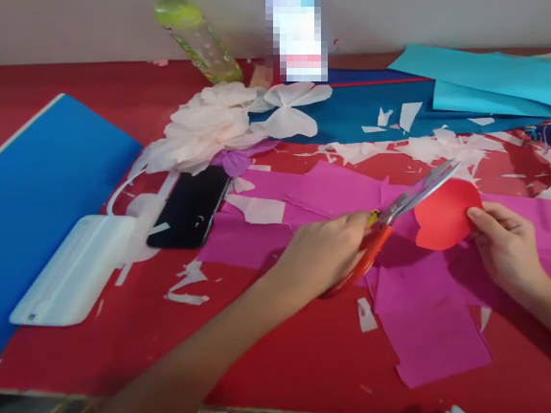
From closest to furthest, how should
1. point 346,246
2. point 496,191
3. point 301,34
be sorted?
point 346,246, point 496,191, point 301,34

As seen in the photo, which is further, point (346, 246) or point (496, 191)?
point (496, 191)

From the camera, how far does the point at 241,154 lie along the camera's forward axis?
1.569 feet

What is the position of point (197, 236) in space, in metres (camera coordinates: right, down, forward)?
(-0.090, 0.046, 0.448)

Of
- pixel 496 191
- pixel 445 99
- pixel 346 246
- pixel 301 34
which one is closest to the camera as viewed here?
pixel 346 246

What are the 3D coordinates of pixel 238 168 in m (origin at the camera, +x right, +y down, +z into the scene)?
(-0.051, -0.074, 0.469)

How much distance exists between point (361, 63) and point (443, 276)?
453mm

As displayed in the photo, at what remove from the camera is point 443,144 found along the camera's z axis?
14.48 inches

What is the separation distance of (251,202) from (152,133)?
27.2cm

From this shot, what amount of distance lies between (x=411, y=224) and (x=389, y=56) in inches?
15.77

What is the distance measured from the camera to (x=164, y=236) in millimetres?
466

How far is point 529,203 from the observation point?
0.31 metres

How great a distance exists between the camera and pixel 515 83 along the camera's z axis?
336 mm

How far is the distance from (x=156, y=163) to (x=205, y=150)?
2.49 inches

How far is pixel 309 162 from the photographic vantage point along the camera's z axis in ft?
1.45

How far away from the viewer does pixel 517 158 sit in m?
0.34

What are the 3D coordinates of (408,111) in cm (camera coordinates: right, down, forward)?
(19.5, -18.7, 40.1)

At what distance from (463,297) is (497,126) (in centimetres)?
31.0

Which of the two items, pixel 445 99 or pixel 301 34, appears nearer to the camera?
pixel 445 99

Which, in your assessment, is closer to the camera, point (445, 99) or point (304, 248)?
point (304, 248)

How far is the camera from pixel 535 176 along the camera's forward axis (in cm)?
32.0

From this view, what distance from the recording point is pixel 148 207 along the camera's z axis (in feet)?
1.60

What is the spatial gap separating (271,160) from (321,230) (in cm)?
21.9
